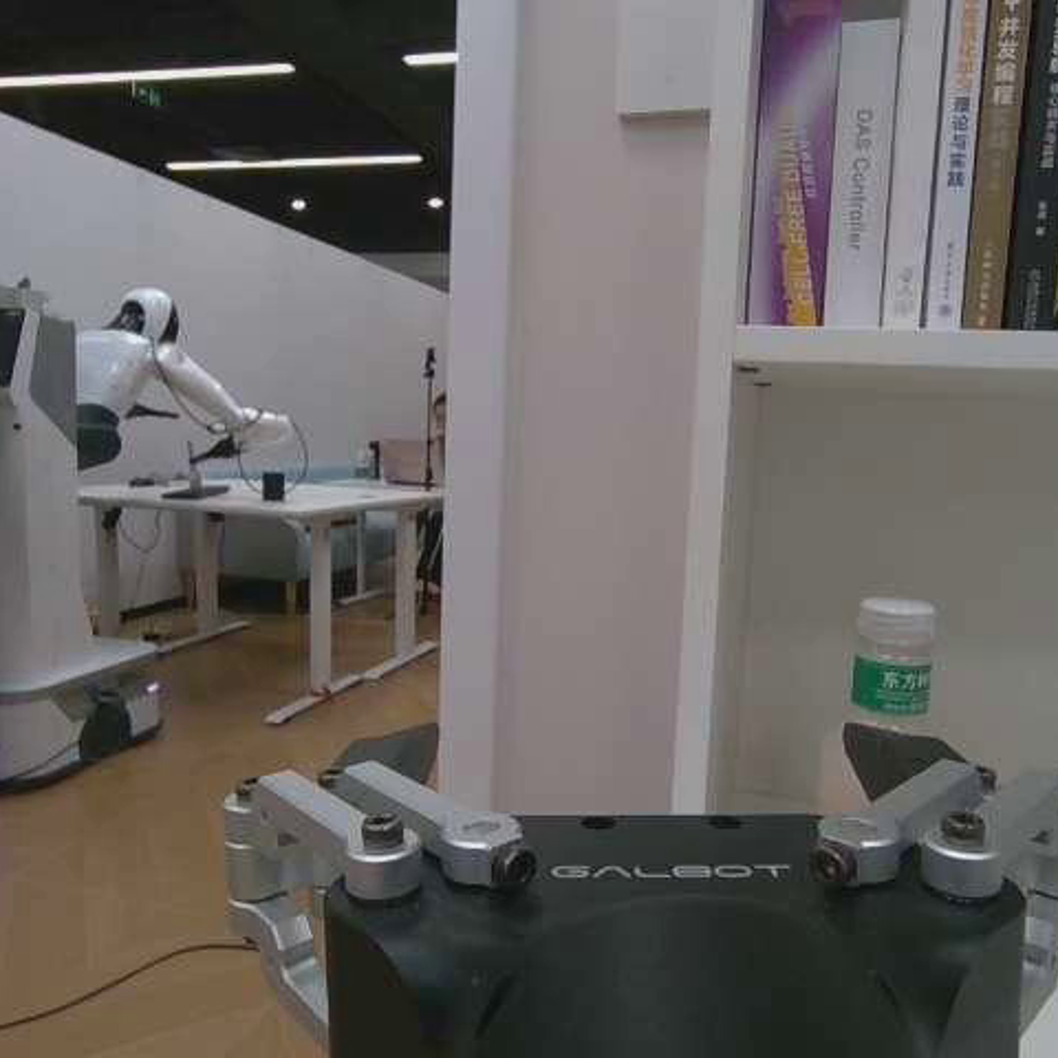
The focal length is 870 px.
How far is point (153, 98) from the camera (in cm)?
645.0
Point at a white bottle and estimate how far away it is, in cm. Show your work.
Location: (891, 677)
Opposite edges: (849, 699), (926, 719)
Size in the image = sqrt((926 - 849)**2 + (719 - 699)**2) = 80 px
Physical size ~ 4.1 cm
Distance = focal length * physical size / size in the image = 870 * 4.1 / 80 = 44.6 cm
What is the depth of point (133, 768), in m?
2.55
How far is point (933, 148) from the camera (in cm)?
45.7
